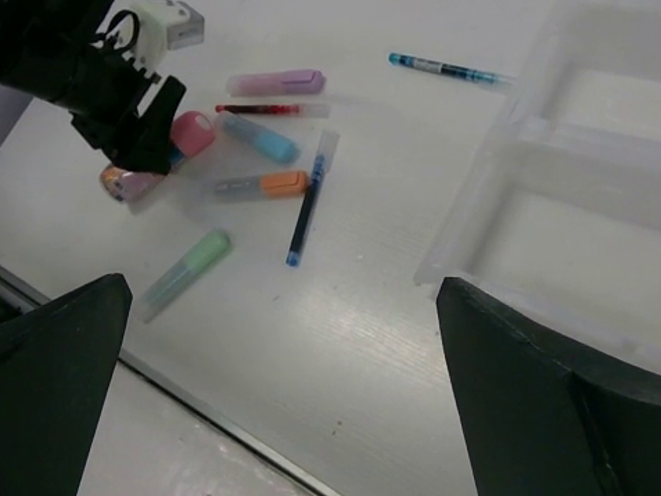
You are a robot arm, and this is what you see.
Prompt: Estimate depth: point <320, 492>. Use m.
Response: 0.407 m.

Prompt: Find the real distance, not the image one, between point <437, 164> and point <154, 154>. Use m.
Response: 0.267 m.

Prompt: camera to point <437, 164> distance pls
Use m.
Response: 0.475 m.

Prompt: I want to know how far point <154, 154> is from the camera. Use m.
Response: 0.516 m.

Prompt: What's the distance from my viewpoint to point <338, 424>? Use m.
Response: 0.422 m.

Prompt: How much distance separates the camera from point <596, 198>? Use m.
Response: 0.390 m.

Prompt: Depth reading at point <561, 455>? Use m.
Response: 0.082 m.

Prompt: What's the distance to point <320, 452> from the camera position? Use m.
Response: 0.420 m.

